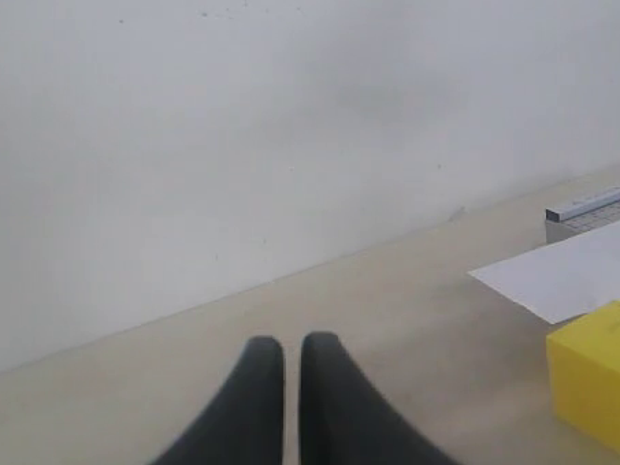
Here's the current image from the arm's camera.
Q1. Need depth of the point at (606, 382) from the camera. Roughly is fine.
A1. 38 centimeters

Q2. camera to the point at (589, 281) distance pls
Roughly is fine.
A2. 49 centimeters

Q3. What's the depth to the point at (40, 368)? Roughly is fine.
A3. 63 centimeters

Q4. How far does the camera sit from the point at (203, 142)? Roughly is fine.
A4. 65 centimeters

